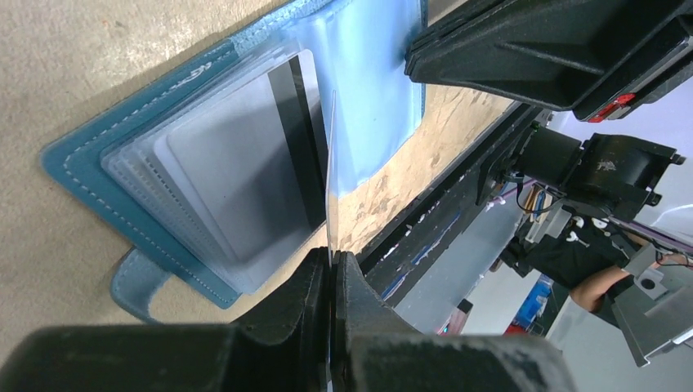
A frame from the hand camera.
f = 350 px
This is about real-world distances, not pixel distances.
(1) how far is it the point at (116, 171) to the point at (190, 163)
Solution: Estimated: 1.9cm.
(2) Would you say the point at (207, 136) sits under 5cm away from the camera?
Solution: No.
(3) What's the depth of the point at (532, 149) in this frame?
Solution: About 42.3cm.
